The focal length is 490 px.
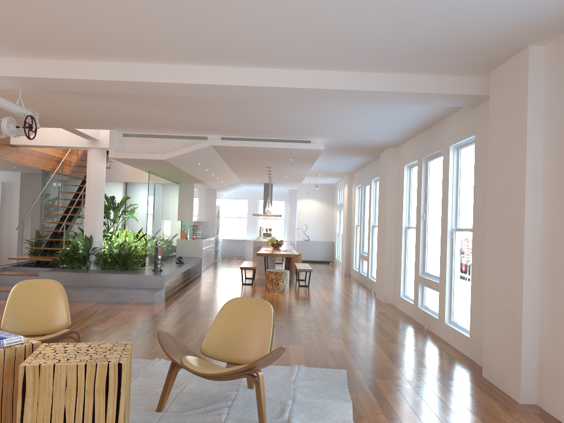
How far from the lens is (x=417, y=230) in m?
7.11

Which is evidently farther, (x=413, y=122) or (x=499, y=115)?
(x=413, y=122)

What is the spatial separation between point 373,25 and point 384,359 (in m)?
3.17

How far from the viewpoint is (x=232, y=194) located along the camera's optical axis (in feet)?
58.0

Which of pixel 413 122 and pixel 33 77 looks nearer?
pixel 33 77

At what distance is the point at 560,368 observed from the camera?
3.48 meters

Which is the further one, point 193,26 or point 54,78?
point 54,78

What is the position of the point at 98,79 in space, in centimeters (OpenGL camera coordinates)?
(-173, 125, -462)

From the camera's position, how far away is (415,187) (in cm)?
768

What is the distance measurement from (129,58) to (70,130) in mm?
4026

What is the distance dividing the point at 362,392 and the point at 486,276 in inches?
62.7

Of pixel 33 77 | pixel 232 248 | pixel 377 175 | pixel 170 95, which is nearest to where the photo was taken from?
pixel 33 77

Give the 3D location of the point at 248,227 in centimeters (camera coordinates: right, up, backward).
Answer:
(-123, -59, -1767)

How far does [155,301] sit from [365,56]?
16.9 ft

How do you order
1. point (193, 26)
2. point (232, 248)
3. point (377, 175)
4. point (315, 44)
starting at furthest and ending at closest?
point (232, 248) > point (377, 175) > point (315, 44) > point (193, 26)

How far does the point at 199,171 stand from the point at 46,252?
11.0 ft

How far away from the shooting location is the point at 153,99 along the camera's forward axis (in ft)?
18.5

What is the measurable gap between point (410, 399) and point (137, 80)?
12.1 feet

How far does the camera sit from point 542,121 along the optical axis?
383 centimetres

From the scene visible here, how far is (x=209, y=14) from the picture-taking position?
3.47 metres

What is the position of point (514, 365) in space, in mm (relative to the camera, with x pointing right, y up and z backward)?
(1853, -1230, -3889)

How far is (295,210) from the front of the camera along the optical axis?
17.6 metres

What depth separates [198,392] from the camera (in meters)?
3.73
